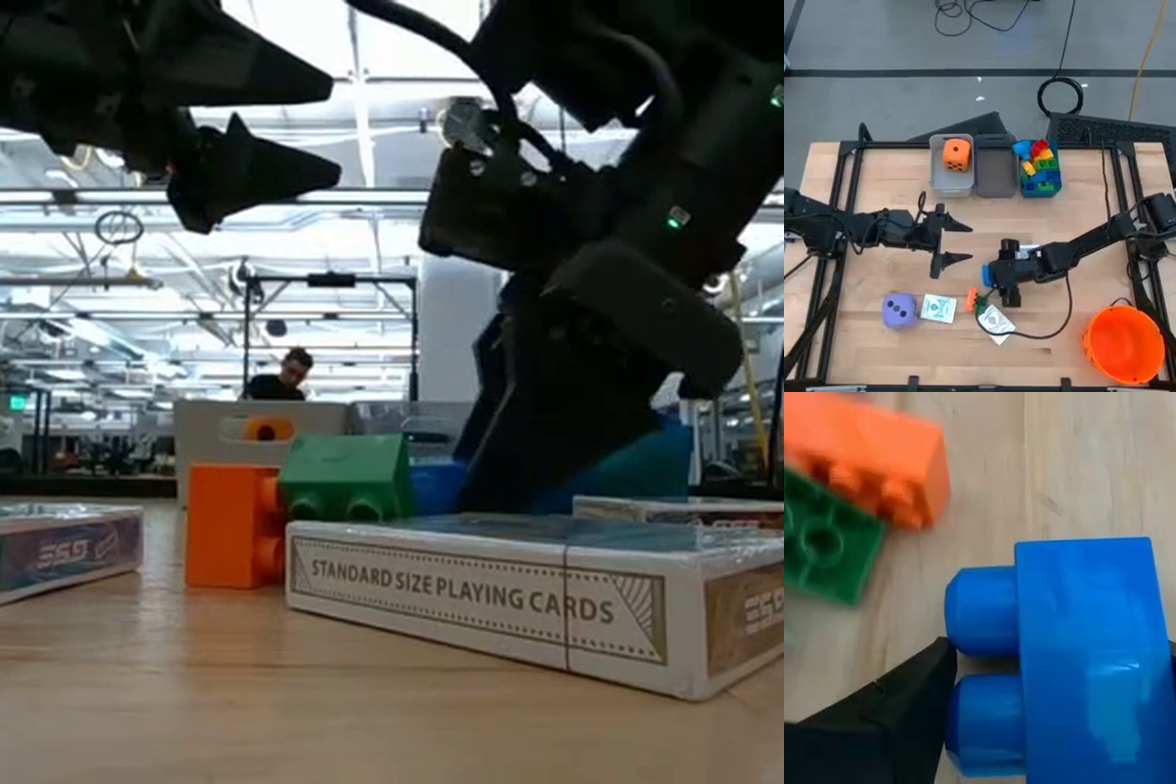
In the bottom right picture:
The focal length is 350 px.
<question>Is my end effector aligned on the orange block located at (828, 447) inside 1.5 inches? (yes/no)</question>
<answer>no</answer>
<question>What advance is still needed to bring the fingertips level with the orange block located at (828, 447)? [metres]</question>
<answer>Estimated 0.008 metres.</answer>
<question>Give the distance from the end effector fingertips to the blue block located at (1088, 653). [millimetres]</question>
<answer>Close to 23 millimetres.</answer>
